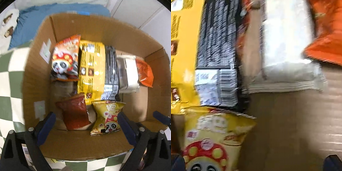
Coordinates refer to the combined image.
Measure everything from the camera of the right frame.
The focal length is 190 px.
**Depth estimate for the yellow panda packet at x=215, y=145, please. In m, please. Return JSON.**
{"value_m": 0.16}

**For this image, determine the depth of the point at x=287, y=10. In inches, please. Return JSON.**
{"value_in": 6}

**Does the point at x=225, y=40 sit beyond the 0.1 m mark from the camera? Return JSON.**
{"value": true}

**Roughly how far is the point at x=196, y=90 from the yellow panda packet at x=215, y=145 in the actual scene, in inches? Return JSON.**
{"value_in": 2}

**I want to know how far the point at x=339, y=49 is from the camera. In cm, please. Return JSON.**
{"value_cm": 14}

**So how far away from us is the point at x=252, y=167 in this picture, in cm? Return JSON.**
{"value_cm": 17}

